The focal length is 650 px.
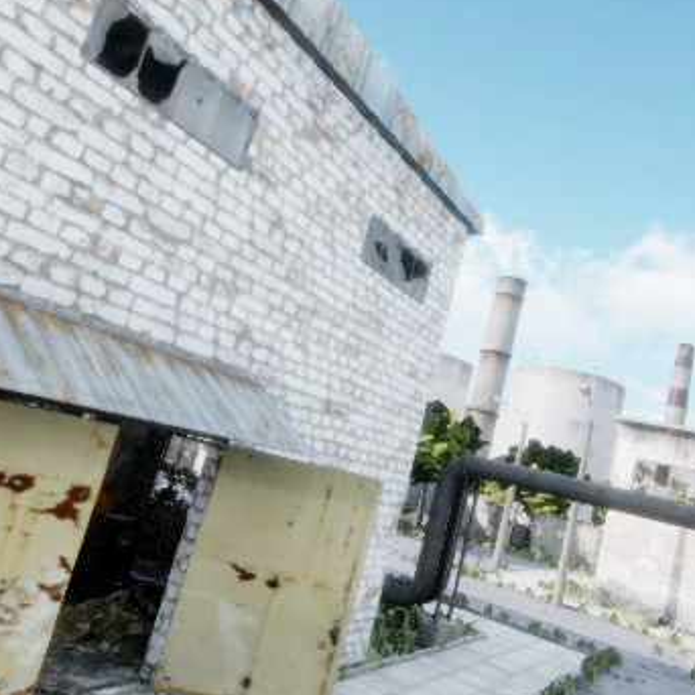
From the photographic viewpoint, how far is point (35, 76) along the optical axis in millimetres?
7886

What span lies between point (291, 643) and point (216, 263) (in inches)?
243

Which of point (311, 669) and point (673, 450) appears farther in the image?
point (673, 450)

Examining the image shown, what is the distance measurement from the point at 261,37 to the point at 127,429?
1359 centimetres

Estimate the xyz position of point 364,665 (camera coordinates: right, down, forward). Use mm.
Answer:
(461, 7108, 14630)

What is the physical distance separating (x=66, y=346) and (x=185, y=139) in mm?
3599

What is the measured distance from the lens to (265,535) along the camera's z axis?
1078cm

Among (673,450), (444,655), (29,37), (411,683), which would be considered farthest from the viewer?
(673,450)

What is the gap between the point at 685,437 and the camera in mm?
32545

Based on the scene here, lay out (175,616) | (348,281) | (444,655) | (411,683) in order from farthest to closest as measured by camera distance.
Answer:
(444,655) → (411,683) → (348,281) → (175,616)

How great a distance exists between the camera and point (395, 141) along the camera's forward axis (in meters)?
13.5

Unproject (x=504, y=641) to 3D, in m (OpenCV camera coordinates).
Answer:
(5.16, 9.46, 20.60)

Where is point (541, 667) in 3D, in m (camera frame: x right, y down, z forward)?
(5.68, 9.25, 18.35)

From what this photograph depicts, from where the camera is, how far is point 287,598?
421 inches

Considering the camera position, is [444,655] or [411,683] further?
[444,655]

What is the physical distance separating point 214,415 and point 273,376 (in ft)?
9.20

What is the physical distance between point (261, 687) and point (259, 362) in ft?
17.0

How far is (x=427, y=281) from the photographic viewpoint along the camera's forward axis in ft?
51.6

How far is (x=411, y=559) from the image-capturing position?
32.9 metres

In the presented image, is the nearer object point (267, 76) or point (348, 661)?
point (267, 76)

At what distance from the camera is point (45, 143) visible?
26.5 ft

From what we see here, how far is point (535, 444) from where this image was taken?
60948mm

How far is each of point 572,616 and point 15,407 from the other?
89.5 ft
